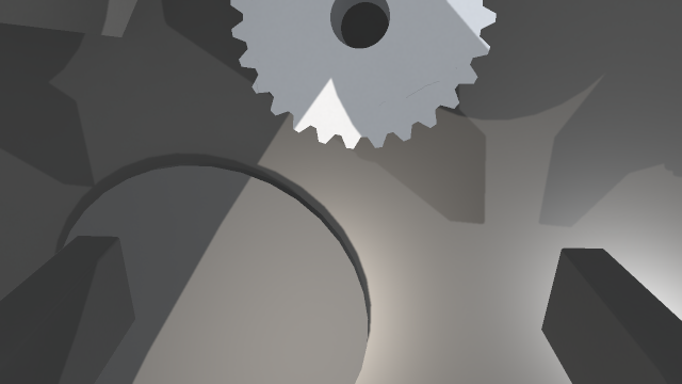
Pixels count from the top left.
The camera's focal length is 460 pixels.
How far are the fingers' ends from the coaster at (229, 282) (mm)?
46 millimetres.

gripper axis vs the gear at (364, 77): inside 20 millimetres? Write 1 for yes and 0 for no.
0

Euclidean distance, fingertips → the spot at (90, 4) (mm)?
83 millimetres.

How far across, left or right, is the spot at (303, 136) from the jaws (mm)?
10 millimetres to the left.

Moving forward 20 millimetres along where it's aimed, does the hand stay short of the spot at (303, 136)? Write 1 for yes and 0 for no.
1

